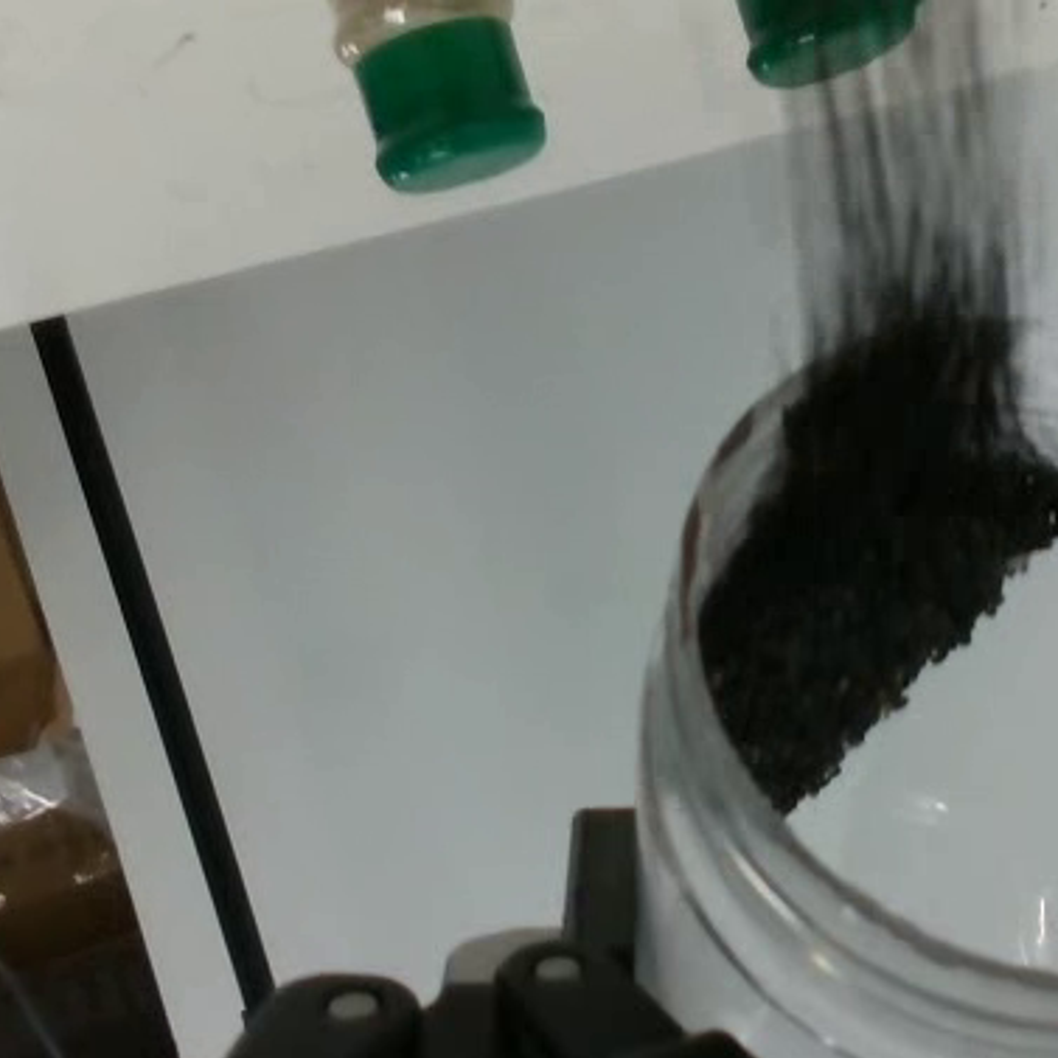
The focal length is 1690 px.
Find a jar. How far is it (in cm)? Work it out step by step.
Pixel: (456, 119)
Endpoints: (365, 102), (517, 61)
Size in pixels = √((517 − 365)² + (102 − 61)²) = 157 px
True size ≈ 3.2 cm
Depth = focal length × true size ÷ size in pixels = 1690 × 3.2 ÷ 157 = 34.4 cm
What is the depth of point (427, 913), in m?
1.090
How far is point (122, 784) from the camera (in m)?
1.064
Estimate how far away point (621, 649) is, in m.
1.070
